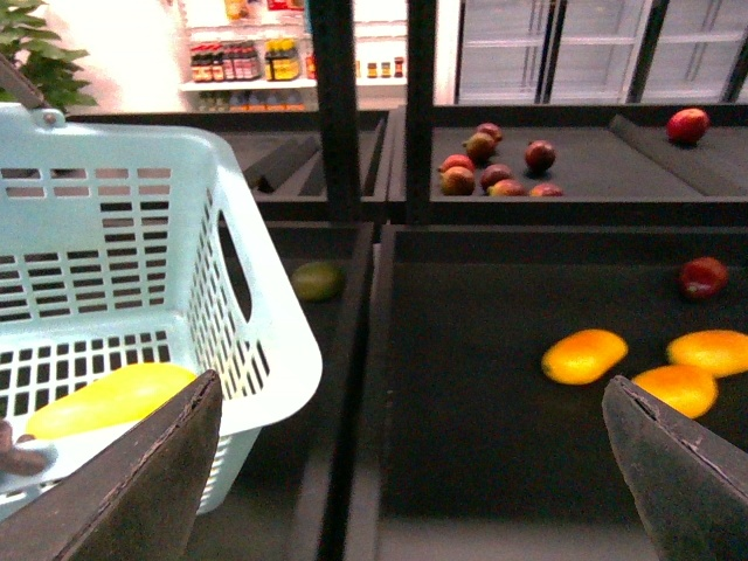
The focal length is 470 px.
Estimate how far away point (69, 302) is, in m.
0.428
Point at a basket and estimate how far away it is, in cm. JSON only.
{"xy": [115, 281], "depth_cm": 47.1}
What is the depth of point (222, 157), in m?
0.366
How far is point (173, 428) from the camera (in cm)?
7.9
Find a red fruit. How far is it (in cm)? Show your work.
Pixel: (703, 277)
Opposite edges: (696, 258), (709, 296)
Apparent span = √((709 − 696)² + (296 − 258)²) = 40 px
True span ≈ 7.0 cm
Distance = focal length × true span / apparent span = 470 × 7.0 / 40 = 82.2 cm
